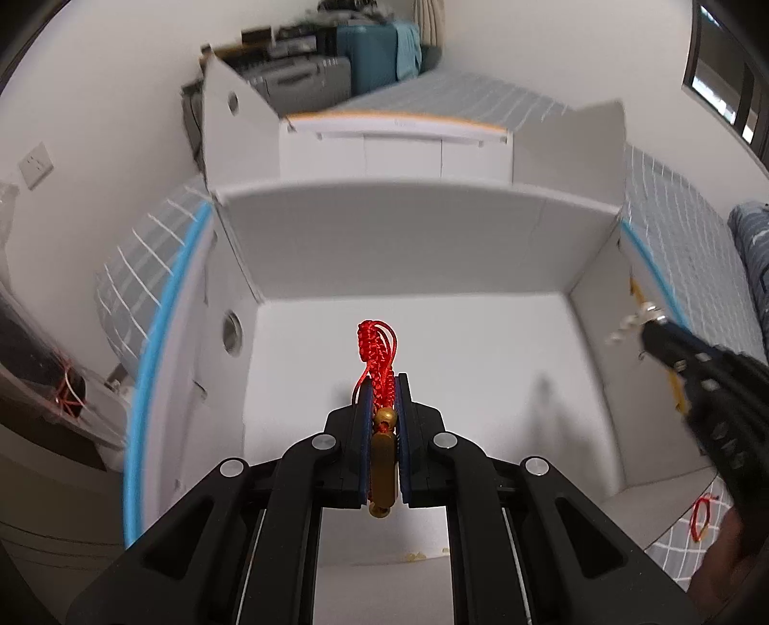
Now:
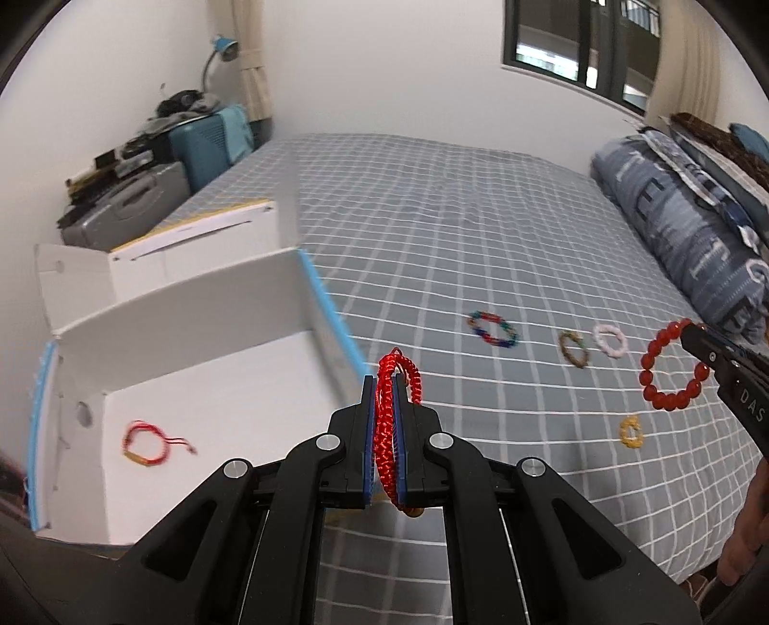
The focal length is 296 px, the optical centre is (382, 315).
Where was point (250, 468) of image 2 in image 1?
on the gripper
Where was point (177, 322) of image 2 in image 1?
[459, 237]
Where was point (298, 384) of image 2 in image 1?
[564, 357]
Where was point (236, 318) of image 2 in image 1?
[525, 258]
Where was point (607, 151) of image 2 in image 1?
[748, 210]
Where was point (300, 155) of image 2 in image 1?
[479, 94]
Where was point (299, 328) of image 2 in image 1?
[560, 291]
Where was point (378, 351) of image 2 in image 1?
[622, 342]
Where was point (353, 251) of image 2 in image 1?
hidden
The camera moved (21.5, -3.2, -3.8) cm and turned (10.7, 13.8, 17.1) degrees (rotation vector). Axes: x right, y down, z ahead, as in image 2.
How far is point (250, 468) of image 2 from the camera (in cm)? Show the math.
Match in image 1: it moves with the camera, so can't triangulate
Depth ~ 6.2 cm
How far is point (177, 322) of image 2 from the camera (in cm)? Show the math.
Match in image 1: (459, 237)
Lens distortion: too large to triangulate
Depth ~ 26.5 cm
